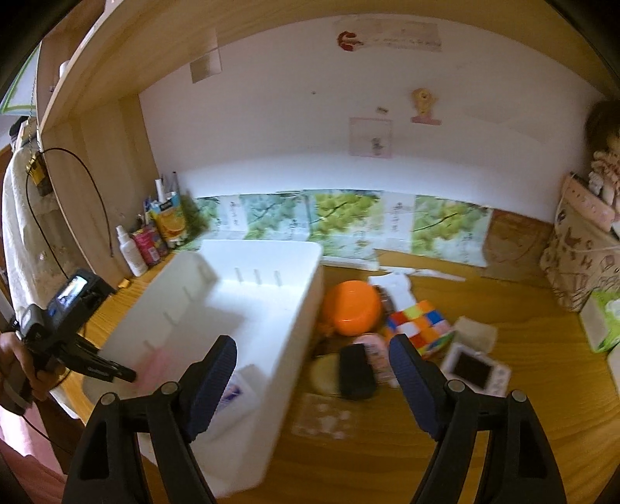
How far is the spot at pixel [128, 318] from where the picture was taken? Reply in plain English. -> The spot at pixel [128, 318] sits 26 cm from the camera.
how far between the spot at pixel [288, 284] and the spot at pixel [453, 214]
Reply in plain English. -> The spot at pixel [288, 284] and the spot at pixel [453, 214] sit about 33 cm from each other.
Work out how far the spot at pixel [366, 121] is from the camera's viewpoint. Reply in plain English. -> The range from the camera to the spot at pixel [366, 121] is 34 cm.
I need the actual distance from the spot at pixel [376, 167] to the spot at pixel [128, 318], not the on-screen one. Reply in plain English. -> The estimated distance from the spot at pixel [128, 318] to the spot at pixel [376, 167] is 47 cm.
